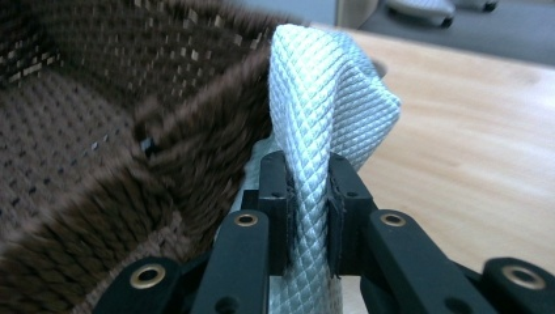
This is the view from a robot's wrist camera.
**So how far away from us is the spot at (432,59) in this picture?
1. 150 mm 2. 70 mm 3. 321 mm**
3

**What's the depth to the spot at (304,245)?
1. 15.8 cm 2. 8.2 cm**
2

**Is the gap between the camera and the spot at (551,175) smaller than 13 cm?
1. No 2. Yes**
1

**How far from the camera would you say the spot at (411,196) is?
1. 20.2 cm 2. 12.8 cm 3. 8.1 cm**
1

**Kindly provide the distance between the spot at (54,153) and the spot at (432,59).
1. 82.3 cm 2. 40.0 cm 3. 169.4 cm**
2

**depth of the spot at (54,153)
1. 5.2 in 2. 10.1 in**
2

